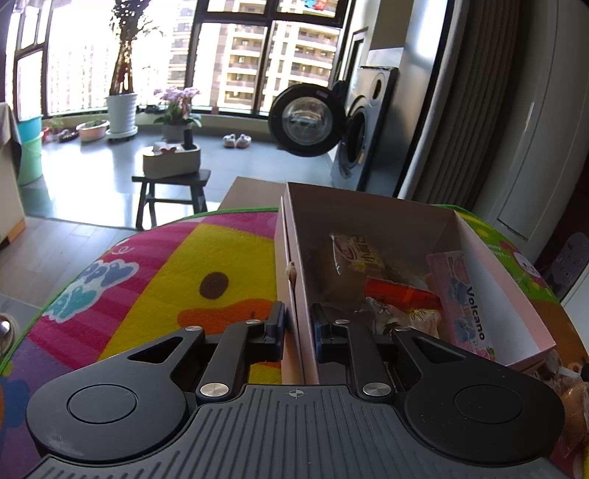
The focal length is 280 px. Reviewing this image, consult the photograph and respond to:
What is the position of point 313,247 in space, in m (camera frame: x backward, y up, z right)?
(-0.253, -0.004, 0.017)

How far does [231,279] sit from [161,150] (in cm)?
94.4

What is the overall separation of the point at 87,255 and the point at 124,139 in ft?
5.336

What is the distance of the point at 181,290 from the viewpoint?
7.93 inches

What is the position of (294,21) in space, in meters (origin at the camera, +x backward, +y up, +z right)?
(-1.820, 1.918, -0.004)

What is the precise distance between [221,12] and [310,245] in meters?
2.684

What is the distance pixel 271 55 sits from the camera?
82.28 inches

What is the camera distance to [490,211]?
78.2 centimetres

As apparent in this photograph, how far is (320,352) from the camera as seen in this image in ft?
0.303

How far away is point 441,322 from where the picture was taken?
6.94 inches

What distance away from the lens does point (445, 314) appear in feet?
0.592

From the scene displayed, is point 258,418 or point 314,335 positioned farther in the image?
point 314,335

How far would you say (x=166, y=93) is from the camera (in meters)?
1.871

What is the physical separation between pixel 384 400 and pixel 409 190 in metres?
0.945

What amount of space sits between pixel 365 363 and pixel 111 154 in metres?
2.289

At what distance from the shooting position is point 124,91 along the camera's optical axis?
1.805 meters

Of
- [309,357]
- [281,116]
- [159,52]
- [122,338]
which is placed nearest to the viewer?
[309,357]

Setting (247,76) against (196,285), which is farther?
(247,76)

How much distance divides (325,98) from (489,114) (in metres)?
1.108

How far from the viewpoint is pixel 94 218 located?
1069 mm

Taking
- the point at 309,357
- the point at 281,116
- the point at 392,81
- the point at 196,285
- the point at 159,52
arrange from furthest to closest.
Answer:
the point at 159,52
the point at 281,116
the point at 392,81
the point at 196,285
the point at 309,357

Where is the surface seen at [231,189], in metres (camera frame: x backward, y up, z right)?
(-0.386, 0.077, -0.092)
